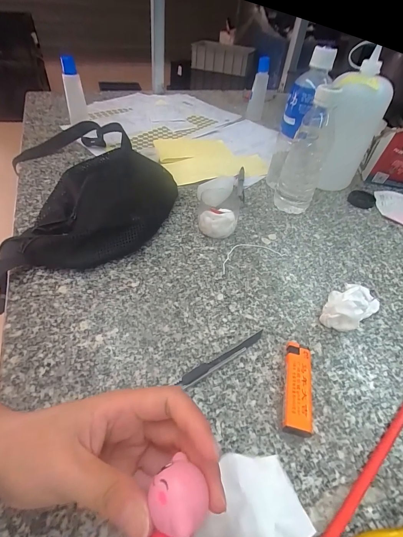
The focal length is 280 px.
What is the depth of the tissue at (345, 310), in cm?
31.6
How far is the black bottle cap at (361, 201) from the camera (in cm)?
50.6
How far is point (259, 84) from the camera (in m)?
0.701
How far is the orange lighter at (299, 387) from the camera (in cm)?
25.9
